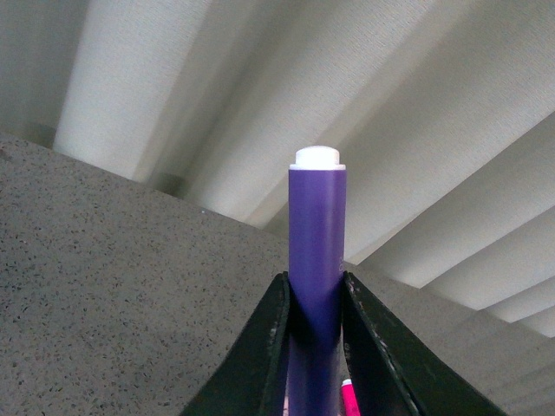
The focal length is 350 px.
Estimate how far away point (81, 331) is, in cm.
22.7
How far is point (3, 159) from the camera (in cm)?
27.7
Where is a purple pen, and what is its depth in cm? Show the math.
Position in the image: (316, 177)
Endpoints: (290, 281), (340, 281)
Size in pixels = 340 − 290 = 50 px
Actual size ≈ 1.3 cm
Distance from the camera = focal length × actual size ÷ size in pixels = 350 × 1.3 ÷ 50 = 9.1 cm
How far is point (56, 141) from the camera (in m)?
0.323
